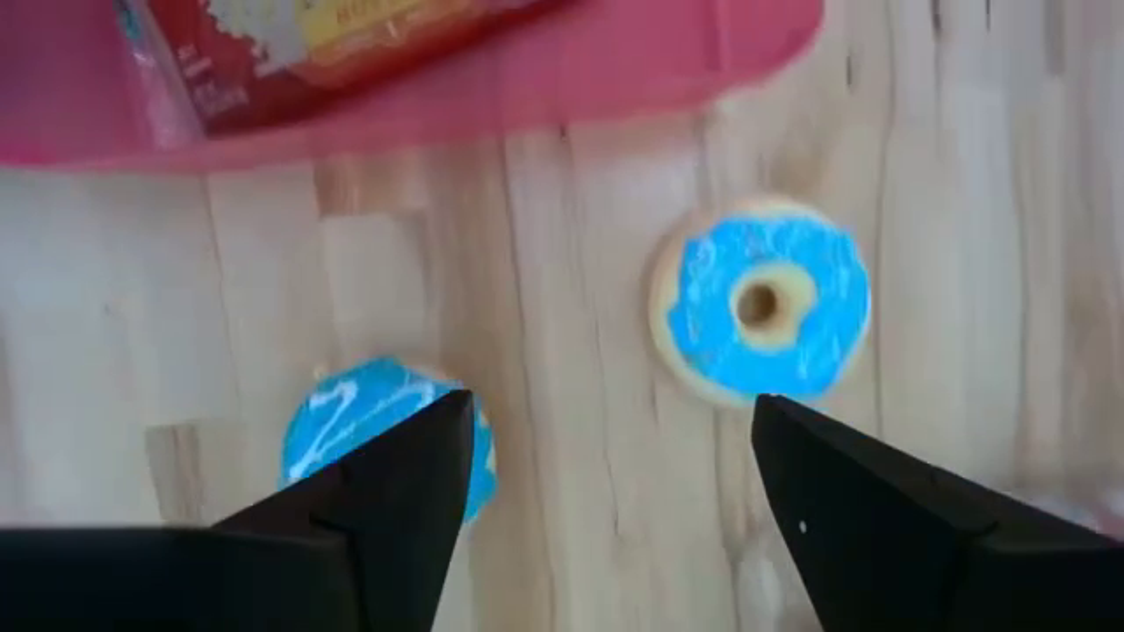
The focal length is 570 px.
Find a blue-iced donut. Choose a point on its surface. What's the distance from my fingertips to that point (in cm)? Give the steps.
Where the fingertips would meet: at (619, 419), depth ≈ 10.9 cm
Blue-iced donut: at (759, 315), depth ≈ 22.0 cm
Forward = object depth - fingertip depth = 22.0 - 10.9 = 11.1 cm
Right of the fingertips ≈ 6.5 cm
Down from the fingertips ≈ -2.1 cm
Total distance = √(forward² + right² + down²) = √(11.1² + 6.5² + (-2.1)²) = 13.0 cm
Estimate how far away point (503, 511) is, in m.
0.248
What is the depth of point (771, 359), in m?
0.213
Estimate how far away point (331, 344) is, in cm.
23.9
